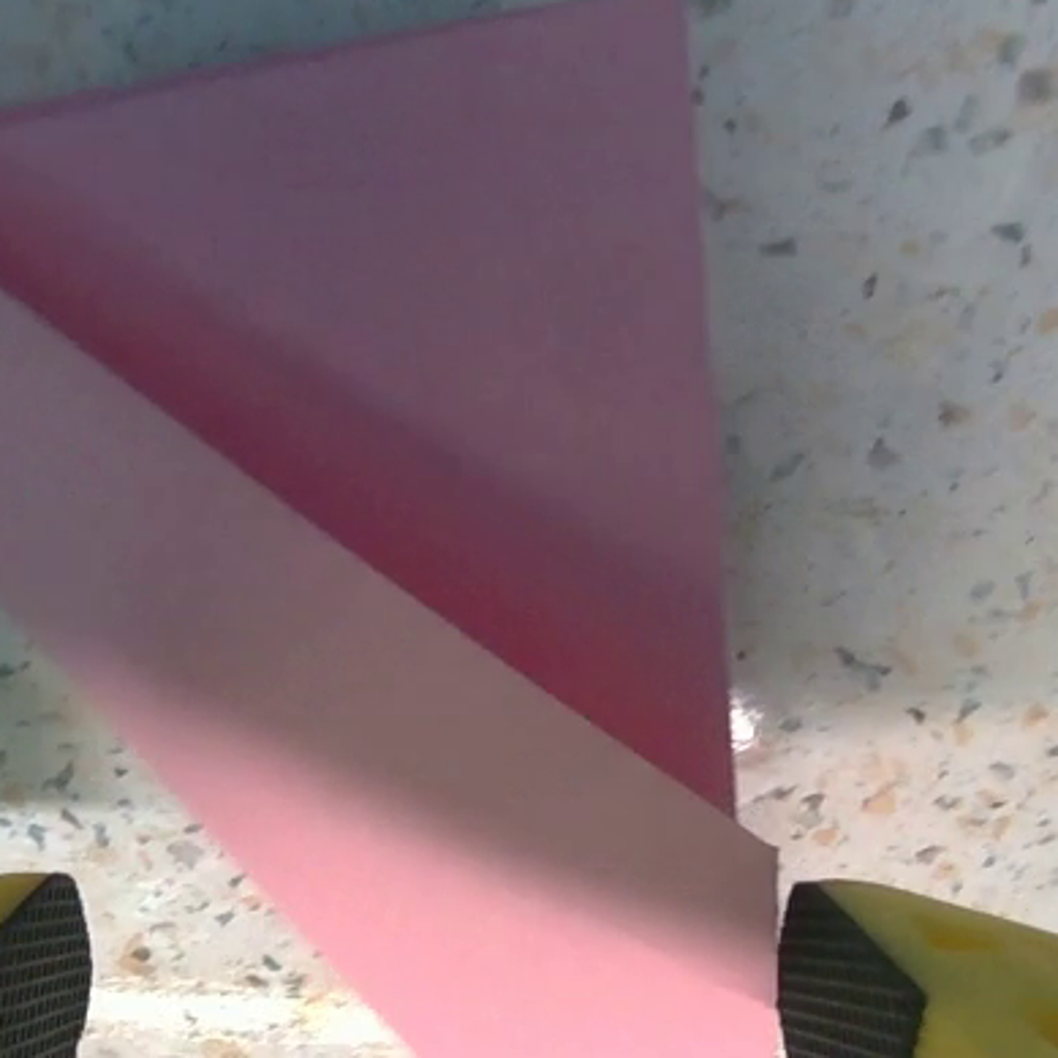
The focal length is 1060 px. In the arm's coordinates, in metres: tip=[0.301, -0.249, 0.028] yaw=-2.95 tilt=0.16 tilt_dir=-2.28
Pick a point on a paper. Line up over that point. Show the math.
Paper: pixel (243, 616)
Where the gripper would land: (410, 810)
Offset right in the image: about -0.015 m
Offset up in the image: about 0.028 m
Image right, in the arm's axes = (cos(yaw), sin(yaw)) = (cos(-2.95), sin(-2.95)) = (-0.982, -0.190)
Image up, in the arm's axes = (-sin(yaw), cos(yaw)) = (0.190, -0.982)
Move = offset right * image right + offset up * image up = -0.015 * (-0.982, -0.190) + 0.028 * (0.190, -0.982) = (0.020, -0.025) m
New position = tip + move = (0.301, -0.249) + (0.020, -0.025) = (0.321, -0.274) m
Length of the move = sqrt(0.020^2 + (-0.025)^2) = 0.032 m
Lined up already (within 0.02 m)? 0.032 >= 0.02, so no
